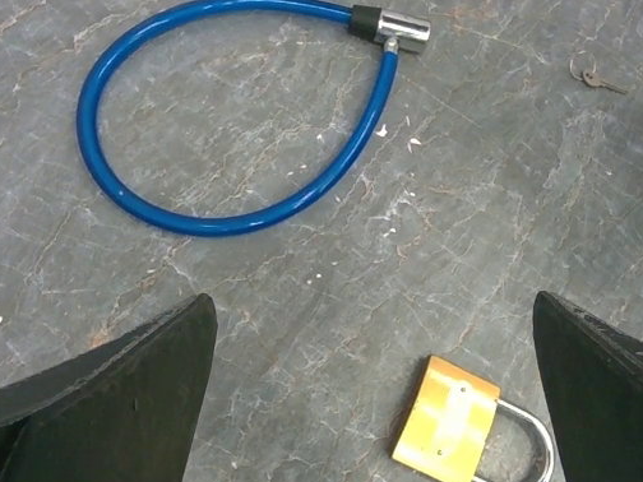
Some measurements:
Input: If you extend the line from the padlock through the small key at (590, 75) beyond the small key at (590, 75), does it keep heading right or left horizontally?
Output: right
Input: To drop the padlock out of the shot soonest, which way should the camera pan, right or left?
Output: left
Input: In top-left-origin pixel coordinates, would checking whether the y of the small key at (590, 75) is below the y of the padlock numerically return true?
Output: yes
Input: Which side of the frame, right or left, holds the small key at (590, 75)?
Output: right
